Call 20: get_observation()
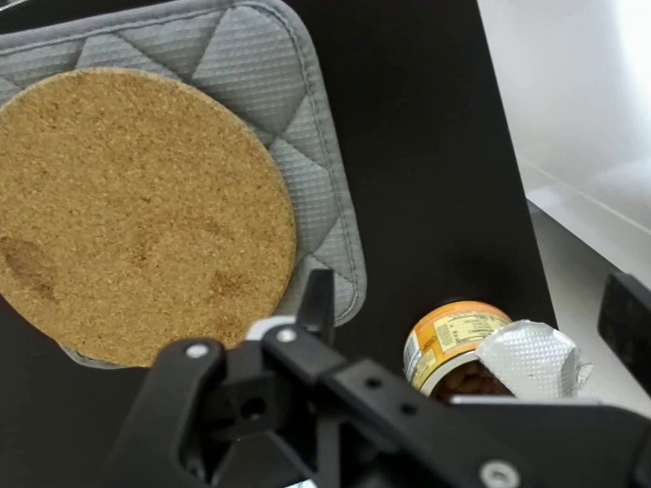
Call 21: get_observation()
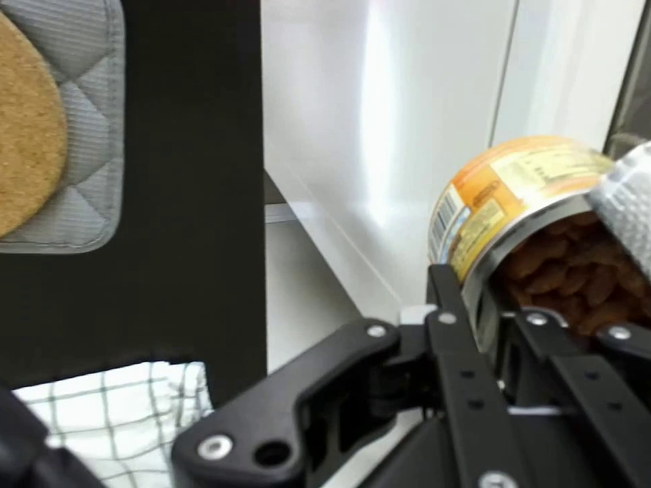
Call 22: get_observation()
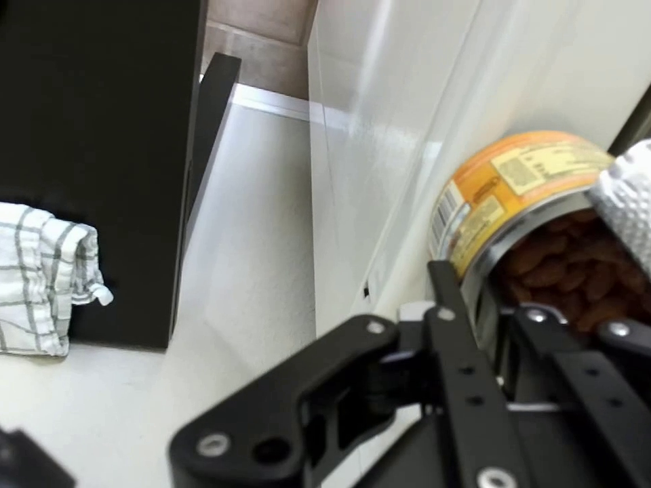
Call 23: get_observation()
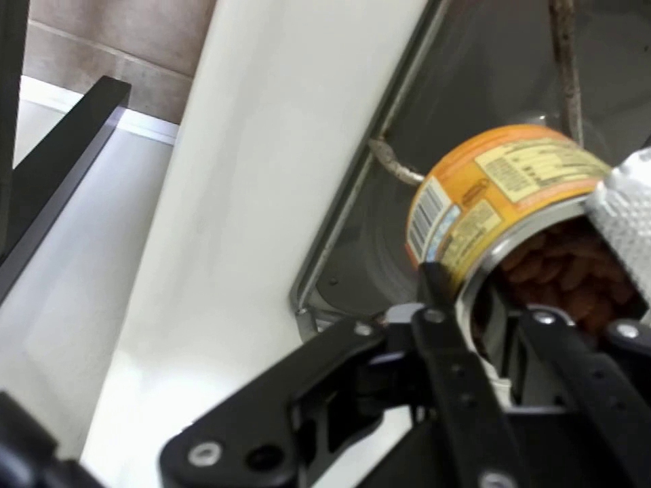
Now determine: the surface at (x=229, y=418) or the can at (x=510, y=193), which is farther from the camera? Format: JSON {"result": "can at (x=510, y=193)"}
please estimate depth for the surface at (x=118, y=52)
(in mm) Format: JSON {"result_mm": 1042}
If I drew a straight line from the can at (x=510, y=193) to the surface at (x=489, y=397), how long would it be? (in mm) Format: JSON {"result_mm": 81}
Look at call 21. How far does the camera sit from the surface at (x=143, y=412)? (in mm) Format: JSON {"result_mm": 454}
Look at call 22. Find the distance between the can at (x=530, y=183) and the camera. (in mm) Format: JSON {"result_mm": 150}
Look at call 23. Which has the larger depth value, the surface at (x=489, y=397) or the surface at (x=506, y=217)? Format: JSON {"result": "surface at (x=506, y=217)"}
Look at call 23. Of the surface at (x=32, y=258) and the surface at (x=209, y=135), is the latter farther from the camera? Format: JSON {"result": false}
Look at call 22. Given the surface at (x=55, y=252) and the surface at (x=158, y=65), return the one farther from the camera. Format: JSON {"result": "surface at (x=55, y=252)"}
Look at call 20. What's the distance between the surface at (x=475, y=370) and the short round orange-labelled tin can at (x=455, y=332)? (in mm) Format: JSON {"result_mm": 33}
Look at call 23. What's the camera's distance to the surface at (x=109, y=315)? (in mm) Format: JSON {"result_mm": 611}
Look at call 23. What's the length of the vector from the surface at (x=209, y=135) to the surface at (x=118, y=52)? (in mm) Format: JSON {"result_mm": 975}
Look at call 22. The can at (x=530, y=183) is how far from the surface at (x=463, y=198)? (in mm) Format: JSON {"result_mm": 26}
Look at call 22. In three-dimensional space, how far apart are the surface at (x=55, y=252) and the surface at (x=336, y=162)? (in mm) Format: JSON {"result_mm": 236}
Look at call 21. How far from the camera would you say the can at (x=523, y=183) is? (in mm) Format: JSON {"result_mm": 149}
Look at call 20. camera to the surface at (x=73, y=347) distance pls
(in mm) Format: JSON {"result_mm": 325}
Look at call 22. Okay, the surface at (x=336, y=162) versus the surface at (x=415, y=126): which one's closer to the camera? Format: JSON {"result": "surface at (x=415, y=126)"}
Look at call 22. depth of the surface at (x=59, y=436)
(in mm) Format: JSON {"result_mm": 429}
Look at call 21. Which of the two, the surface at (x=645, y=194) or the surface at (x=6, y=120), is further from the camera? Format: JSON {"result": "surface at (x=6, y=120)"}
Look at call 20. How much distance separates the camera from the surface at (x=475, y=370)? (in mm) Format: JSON {"result_mm": 312}
